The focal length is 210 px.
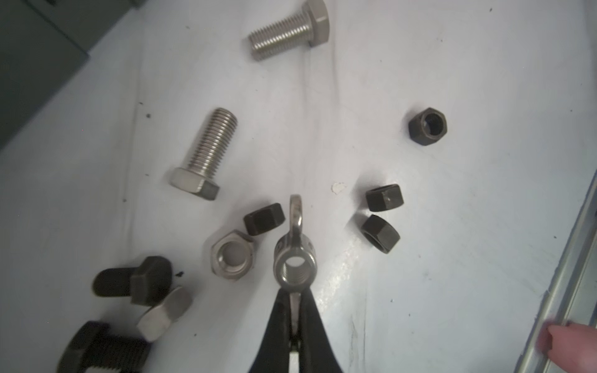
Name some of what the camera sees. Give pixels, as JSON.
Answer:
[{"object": "wing nut", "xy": [294, 258]}]

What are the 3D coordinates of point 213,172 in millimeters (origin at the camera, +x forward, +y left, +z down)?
(120, 47, -4)

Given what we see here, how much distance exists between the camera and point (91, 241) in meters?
0.121

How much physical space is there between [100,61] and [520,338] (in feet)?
1.100

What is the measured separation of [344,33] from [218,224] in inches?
5.99

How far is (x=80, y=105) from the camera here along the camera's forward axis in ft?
0.411

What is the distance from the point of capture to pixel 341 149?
0.475ft

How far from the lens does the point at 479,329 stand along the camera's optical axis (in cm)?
14.9

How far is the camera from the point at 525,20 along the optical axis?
0.175 meters

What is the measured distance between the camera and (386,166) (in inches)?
5.84

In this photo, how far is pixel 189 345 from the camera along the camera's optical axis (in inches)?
4.86

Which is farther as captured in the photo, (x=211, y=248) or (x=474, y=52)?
(x=474, y=52)

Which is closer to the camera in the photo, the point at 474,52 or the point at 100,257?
the point at 100,257

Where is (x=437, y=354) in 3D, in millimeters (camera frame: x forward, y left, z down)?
(143, -97, 111)

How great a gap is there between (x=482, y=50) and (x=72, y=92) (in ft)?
0.953

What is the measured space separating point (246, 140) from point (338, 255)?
93 millimetres

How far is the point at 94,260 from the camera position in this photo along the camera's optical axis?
0.395ft
